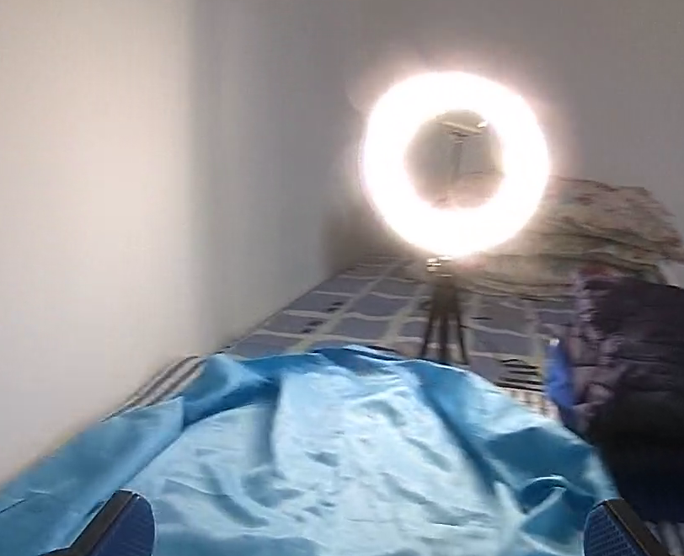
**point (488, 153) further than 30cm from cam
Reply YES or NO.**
YES

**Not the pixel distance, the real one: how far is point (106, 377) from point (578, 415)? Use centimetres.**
Best guess: 65.4cm.

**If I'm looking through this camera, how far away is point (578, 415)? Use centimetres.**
Somewhere near 48.3cm.

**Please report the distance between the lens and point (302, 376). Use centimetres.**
Estimated at 69.6cm.

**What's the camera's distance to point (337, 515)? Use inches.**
Around 16.6in.

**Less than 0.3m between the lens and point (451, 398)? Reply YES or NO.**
NO

